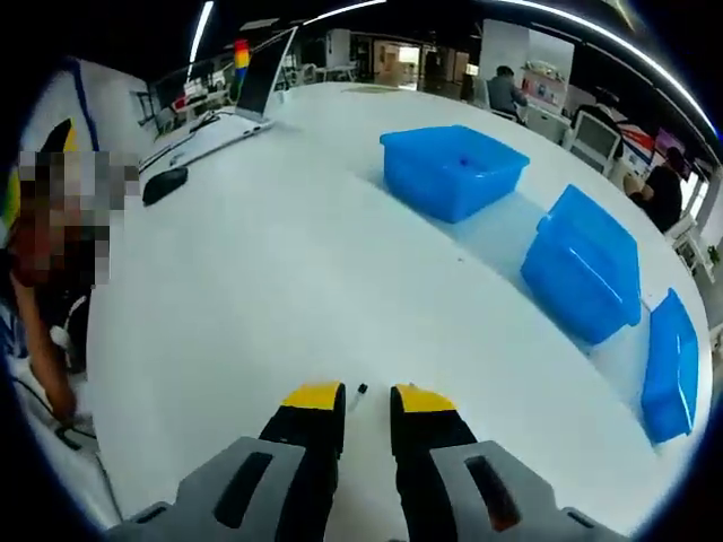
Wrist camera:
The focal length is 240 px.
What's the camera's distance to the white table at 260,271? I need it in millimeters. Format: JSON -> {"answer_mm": 185}
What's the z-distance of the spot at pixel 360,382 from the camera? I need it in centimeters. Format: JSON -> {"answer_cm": 13.1}
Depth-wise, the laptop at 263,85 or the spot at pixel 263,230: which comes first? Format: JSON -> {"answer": "spot at pixel 263,230"}
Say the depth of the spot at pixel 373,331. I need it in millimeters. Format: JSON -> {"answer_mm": 153}
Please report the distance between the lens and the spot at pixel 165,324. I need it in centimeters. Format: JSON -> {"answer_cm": 14.8}
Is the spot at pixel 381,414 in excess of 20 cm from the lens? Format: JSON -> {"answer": false}
